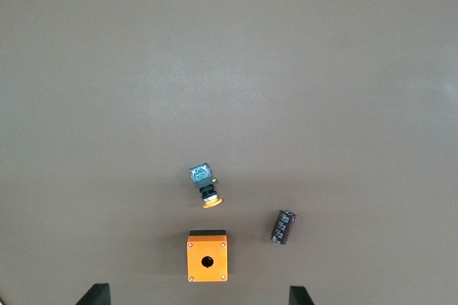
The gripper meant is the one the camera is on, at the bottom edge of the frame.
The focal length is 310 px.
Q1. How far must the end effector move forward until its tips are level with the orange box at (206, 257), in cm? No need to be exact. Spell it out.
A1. thirty-nine centimetres

